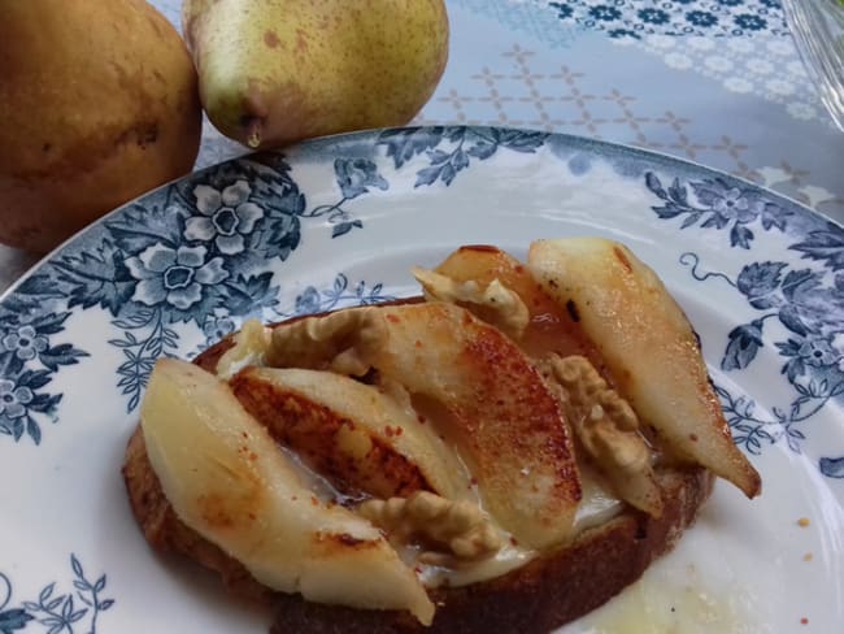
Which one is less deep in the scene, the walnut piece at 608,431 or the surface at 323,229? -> The walnut piece at 608,431
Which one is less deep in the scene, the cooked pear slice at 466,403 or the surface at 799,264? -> The cooked pear slice at 466,403
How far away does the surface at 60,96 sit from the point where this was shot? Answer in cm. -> Approx. 34.6 centimeters
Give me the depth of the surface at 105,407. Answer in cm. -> Approx. 33.1 centimeters
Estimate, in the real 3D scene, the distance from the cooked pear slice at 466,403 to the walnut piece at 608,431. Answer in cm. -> Approx. 3.0 centimeters
